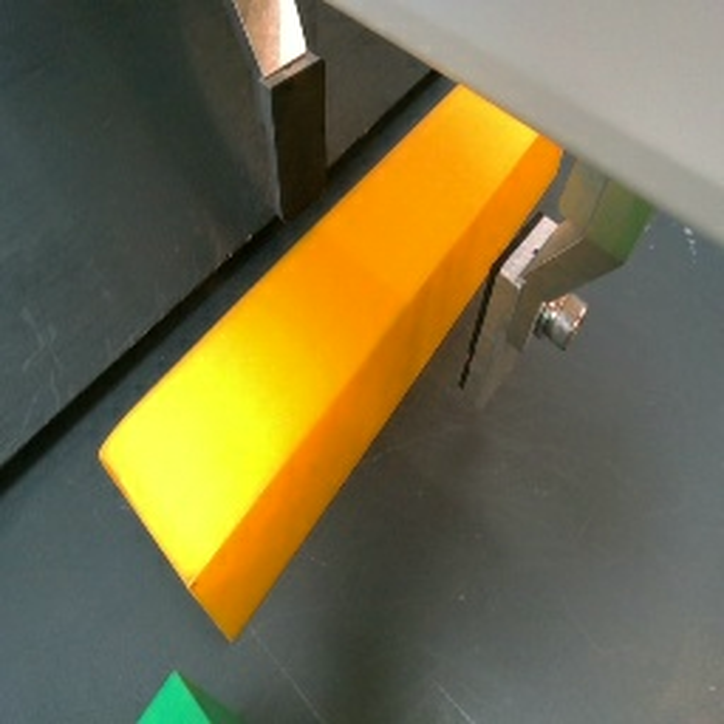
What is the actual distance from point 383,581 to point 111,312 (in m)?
0.111

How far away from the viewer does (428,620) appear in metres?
0.119

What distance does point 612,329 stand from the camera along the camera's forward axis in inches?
6.48

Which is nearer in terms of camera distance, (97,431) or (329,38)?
(97,431)

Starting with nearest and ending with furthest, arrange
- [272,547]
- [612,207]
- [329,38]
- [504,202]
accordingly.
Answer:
[612,207] < [272,547] < [504,202] < [329,38]

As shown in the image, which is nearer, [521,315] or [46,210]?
[521,315]

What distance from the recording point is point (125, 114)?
0.500 feet

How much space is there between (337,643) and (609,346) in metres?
0.123

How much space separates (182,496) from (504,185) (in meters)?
0.125

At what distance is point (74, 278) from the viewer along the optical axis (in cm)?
14.3

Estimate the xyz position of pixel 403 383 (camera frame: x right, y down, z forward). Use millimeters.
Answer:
(16, 4, 145)

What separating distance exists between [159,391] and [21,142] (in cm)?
8.3

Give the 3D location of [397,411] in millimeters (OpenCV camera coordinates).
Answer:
(15, 12, 150)

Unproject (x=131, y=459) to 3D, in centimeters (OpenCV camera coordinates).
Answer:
(-5.1, 1.6, 10.1)

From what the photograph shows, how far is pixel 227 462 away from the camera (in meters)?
0.101

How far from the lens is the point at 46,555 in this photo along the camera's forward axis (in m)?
0.129

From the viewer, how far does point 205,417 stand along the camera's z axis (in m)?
0.106

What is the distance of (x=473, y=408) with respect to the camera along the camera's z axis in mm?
150

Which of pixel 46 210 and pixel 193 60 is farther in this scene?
pixel 193 60

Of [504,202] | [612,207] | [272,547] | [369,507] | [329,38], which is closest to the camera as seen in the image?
[612,207]

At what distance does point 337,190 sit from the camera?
0.673 ft

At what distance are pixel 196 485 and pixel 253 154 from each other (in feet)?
0.385

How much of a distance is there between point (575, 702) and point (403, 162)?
0.129m
